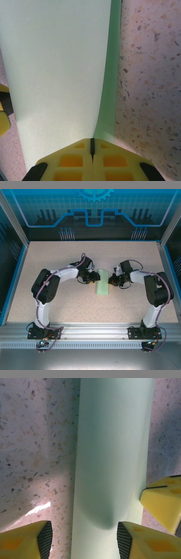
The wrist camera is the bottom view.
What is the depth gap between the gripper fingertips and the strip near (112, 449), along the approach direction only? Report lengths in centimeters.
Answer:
The strip near (112, 449) is 1.8 centimeters ahead.
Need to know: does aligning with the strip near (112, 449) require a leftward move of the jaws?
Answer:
no
